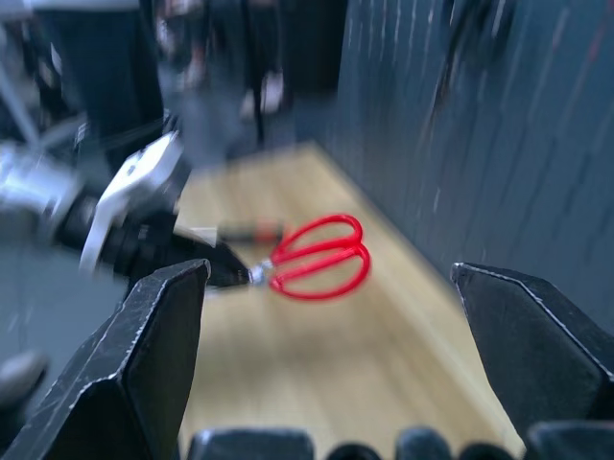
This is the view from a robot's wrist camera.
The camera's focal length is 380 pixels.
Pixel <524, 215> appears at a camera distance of 293mm.
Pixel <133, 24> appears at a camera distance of 1038mm.
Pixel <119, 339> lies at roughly 63mm from the camera.
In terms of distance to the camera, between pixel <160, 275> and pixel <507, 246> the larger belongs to pixel <507, 246>.
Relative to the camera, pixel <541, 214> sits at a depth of 280mm.
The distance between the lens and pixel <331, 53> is 373mm.
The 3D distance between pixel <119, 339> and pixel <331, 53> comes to 370mm.
